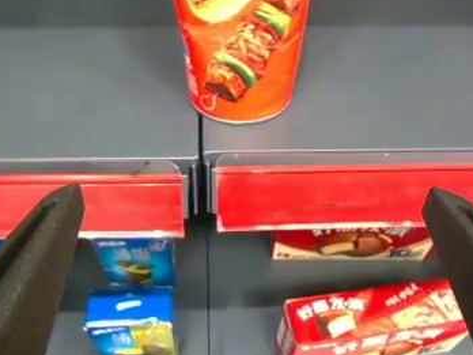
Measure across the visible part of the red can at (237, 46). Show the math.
Real size: about 6.9 cm
Endpoints: (185, 46), (302, 46)
Apparent size = 302 - 185 = 117 px
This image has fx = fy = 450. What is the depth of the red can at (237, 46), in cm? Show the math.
Depth = focal length * real size / apparent size = 450 * 6.9 / 117 = 26.5 cm
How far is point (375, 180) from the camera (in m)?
0.267
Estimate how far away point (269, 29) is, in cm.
24.4
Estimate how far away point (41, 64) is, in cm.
31.6
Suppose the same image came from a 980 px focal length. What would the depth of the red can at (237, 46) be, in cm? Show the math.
Depth = focal length * real size / apparent size = 980 * 6.9 / 117 = 57.8 cm
